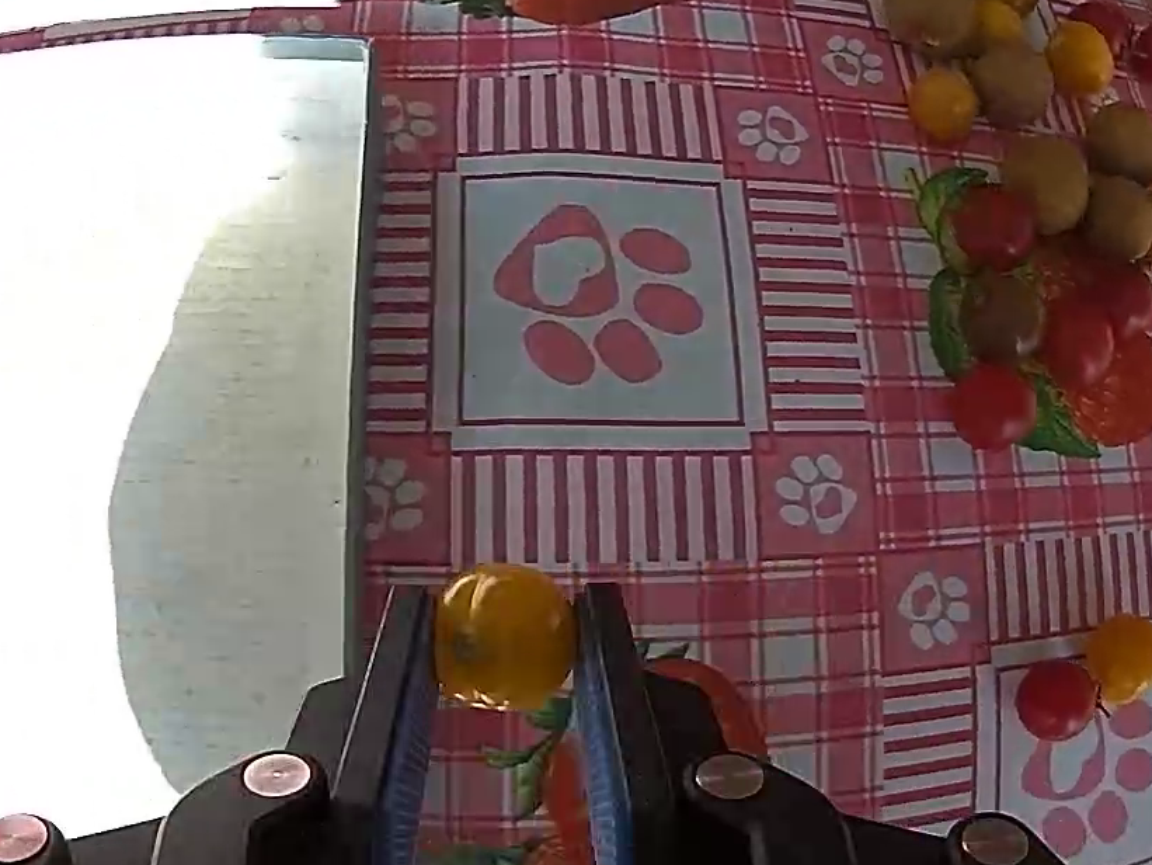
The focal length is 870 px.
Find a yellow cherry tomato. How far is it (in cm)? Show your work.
Pixel: (503, 638)
Opposite edges: (505, 563), (505, 711)
Apparent span = 711 − 563 = 148 px
Actual span ≈ 2.1 cm
Depth = focal length × actual span ÷ apparent span = 870 × 2.1 ÷ 148 = 12.3 cm
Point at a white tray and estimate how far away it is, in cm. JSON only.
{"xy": [345, 273], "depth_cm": 19.4}
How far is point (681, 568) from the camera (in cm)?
18.0
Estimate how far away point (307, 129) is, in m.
0.201
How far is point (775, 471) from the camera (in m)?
0.186
